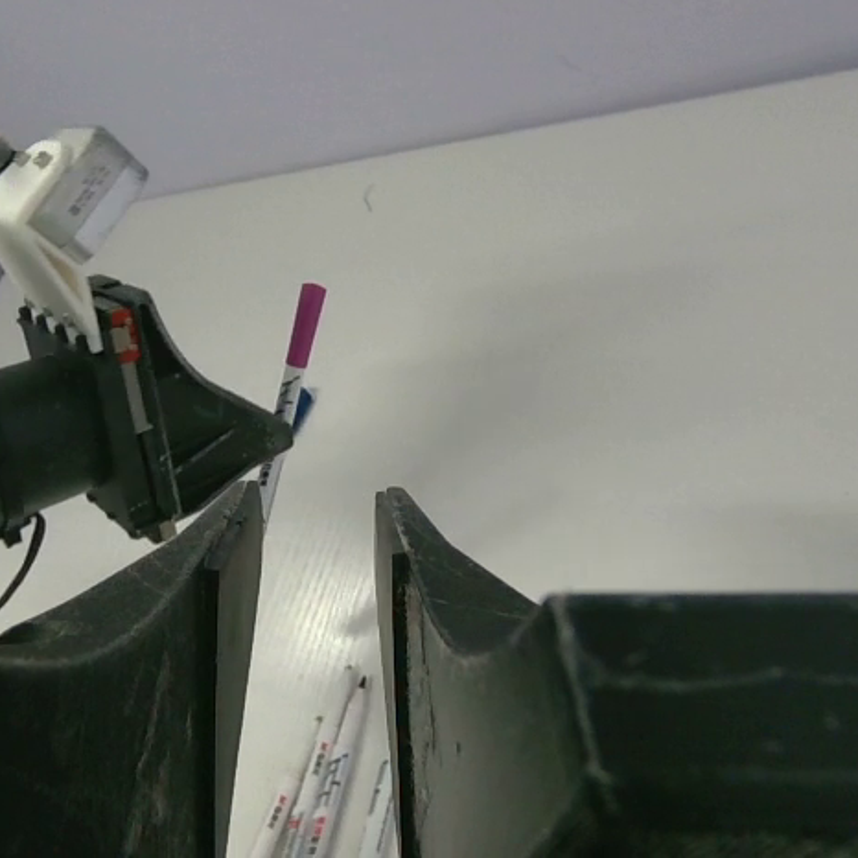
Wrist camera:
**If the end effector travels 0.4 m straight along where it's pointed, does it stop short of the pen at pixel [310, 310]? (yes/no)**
No

